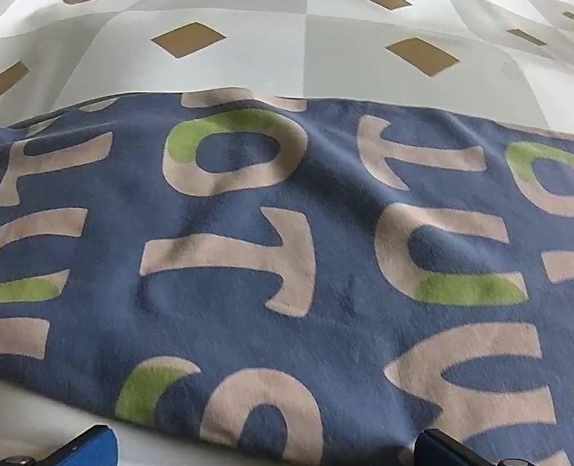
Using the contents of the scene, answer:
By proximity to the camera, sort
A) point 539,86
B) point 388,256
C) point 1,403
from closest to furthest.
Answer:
point 1,403
point 388,256
point 539,86

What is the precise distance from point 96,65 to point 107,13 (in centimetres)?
11.4

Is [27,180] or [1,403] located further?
[27,180]

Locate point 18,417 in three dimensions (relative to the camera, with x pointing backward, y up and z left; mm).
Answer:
(-146, -68, 106)

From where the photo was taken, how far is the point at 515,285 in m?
0.19

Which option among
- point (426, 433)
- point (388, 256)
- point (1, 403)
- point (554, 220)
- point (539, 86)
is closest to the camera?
point (426, 433)

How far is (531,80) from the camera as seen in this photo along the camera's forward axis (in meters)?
0.32

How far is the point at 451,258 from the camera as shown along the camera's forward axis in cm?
19.6

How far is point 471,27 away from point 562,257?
346mm

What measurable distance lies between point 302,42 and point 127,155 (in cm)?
16.2

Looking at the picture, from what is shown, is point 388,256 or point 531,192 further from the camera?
point 531,192

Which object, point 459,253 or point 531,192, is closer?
point 459,253

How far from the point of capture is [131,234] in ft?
0.64

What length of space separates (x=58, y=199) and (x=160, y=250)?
0.07m

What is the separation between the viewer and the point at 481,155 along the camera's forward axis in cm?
24.5

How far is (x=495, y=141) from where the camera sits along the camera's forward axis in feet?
0.83

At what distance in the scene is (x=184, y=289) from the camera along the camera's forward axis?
0.18 meters

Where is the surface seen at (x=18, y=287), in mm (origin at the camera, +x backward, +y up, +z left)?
(-174, -19, 117)

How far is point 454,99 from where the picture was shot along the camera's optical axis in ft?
0.92

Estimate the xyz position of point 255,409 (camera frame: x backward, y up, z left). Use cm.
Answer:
(-14.7, -6.0, 1.1)

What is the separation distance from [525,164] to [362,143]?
101 mm

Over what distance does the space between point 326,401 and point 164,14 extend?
0.35 metres

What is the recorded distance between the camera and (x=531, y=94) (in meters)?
0.30
